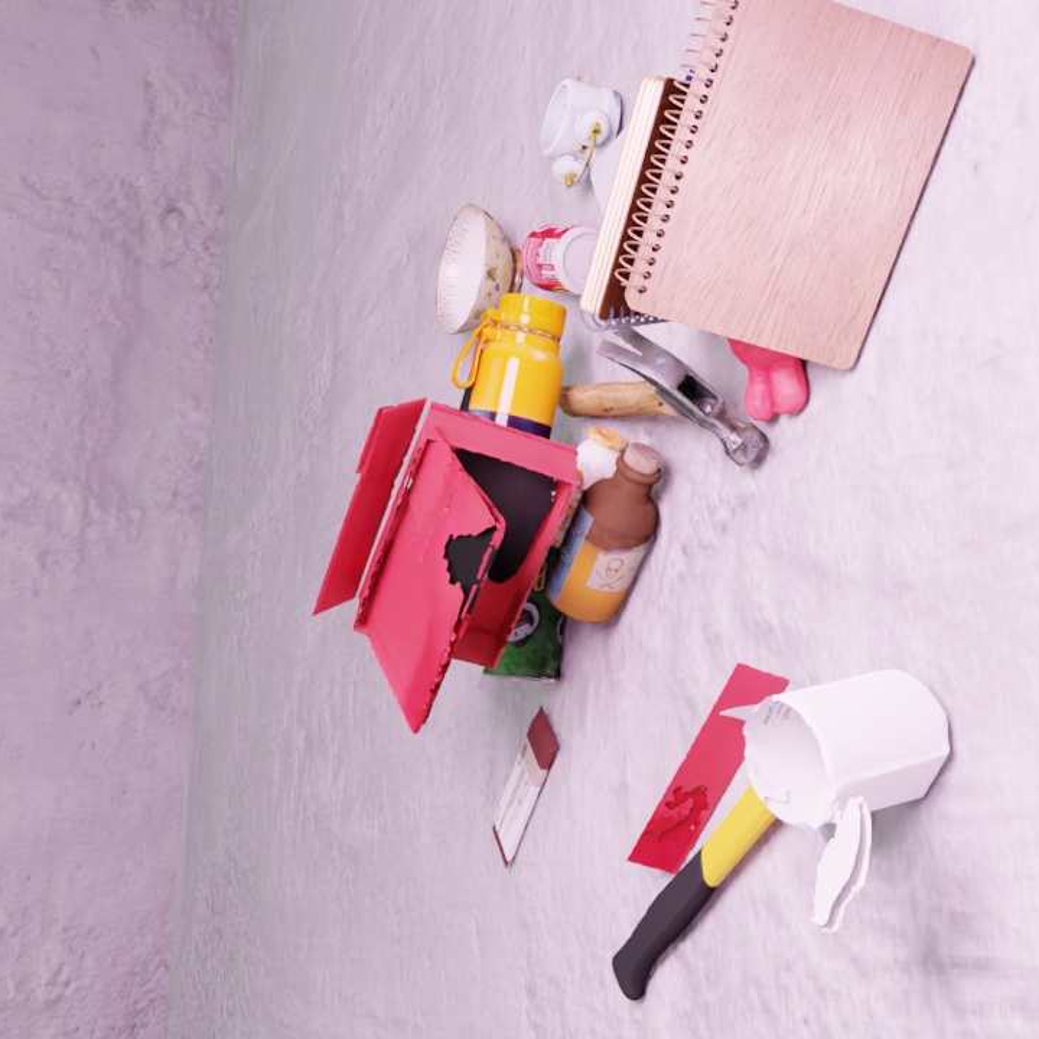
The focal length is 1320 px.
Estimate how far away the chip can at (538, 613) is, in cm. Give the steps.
Opposite edges: (565, 522), (486, 674)
Actual span across the line of sight ~ 15.9 cm
Span in pixels = sqrt((565 - 486)**2 + (674 - 522)**2) = 171 px
Depth = focal length * actual span / span in pixels = 1320 * 15.9 / 171 = 122.7 cm
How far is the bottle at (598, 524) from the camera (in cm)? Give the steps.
Opposite edges: (649, 445), (574, 620)
Actual span across the line of sight ~ 15.7 cm
Span in pixels = sqrt((649 - 574)**2 + (620 - 445)**2) = 190 px
Depth = focal length * actual span / span in pixels = 1320 * 15.7 / 190 = 109.1 cm
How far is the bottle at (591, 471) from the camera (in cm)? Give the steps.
Opposite edges: (609, 428), (558, 548)
Actual span across the line of sight ~ 11.4 cm
Span in pixels = sqrt((609 - 558)**2 + (548 - 428)**2) = 130 px
Depth = focal length * actual span / span in pixels = 1320 * 11.4 / 130 = 115.8 cm
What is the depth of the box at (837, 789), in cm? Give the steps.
Opposite edges: (738, 715), (836, 930)
Actual span across the line of sight ~ 13.0 cm
Span in pixels = sqrt((836 - 738)**2 + (930 - 715)**2) = 236 px
Depth = focal length * actual span / span in pixels = 1320 * 13.0 / 236 = 72.7 cm
